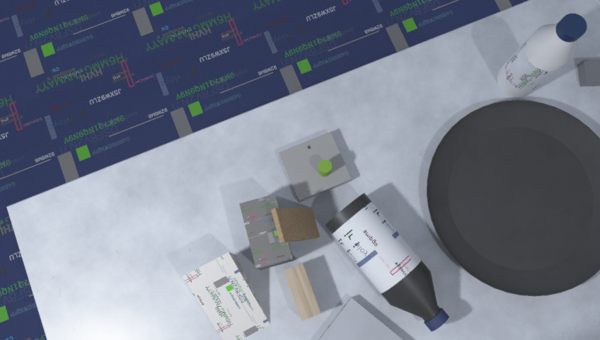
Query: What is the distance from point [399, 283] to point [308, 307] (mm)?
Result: 119
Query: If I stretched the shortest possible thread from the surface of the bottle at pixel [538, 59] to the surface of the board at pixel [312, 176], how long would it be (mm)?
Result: 255
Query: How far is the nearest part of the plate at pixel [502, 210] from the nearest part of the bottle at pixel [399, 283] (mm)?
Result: 39
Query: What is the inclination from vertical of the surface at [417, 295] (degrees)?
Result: 60
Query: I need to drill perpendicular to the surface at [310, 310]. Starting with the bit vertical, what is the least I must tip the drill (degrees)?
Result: 0
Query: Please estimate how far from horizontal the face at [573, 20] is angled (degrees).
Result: 0
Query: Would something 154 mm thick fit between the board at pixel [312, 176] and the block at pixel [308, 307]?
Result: nope
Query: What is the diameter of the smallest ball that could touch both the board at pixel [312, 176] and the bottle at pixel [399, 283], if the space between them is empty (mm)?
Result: 28
